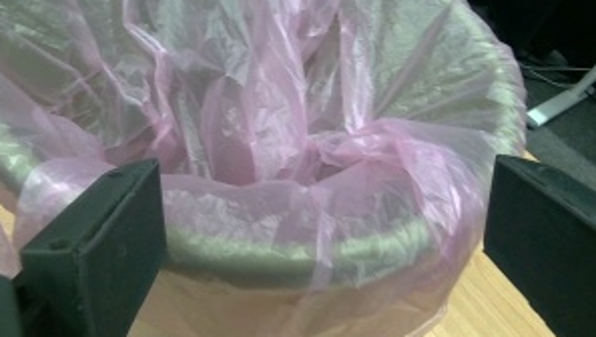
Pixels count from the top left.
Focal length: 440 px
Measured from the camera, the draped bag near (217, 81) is 21.3 cm away.
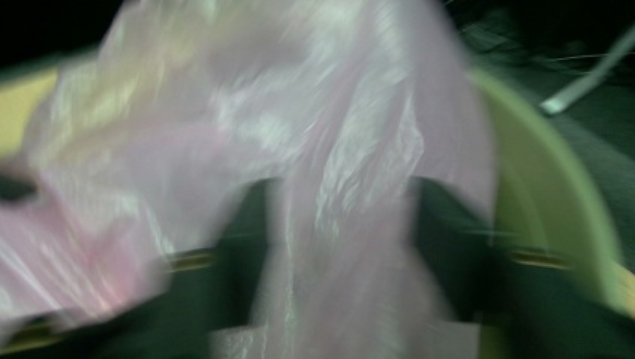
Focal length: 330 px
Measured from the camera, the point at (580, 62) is 158.5 cm away.
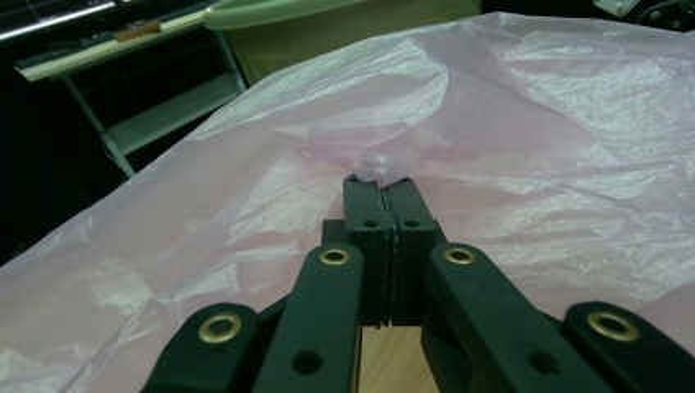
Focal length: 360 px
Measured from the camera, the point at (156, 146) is 206.9 cm away.
